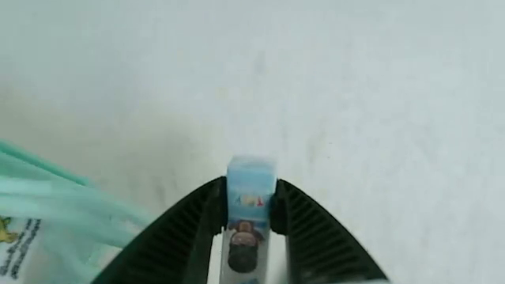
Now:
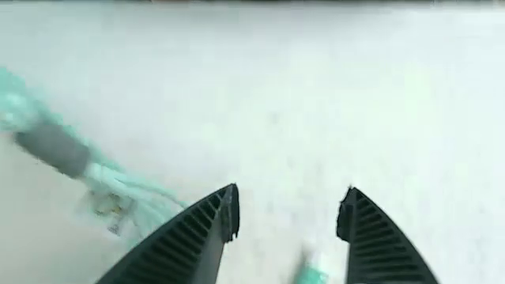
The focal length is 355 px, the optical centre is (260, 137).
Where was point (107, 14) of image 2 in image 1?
out of view
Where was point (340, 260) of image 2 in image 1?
hidden
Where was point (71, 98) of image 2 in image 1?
out of view
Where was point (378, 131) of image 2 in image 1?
[391, 110]
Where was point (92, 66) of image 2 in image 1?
out of view
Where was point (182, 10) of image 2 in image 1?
out of view
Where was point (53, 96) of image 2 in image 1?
out of view
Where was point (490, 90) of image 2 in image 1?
out of view
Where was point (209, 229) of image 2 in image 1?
on the gripper
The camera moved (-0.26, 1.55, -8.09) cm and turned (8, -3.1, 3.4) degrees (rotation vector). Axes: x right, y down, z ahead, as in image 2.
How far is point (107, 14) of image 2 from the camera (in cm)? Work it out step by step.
Match in image 1: out of view, so can't triangulate
Estimated depth ≈ 46.1 cm
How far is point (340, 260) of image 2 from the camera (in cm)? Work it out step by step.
Match in image 1: hidden, so can't triangulate
Estimated depth ≈ 28.6 cm
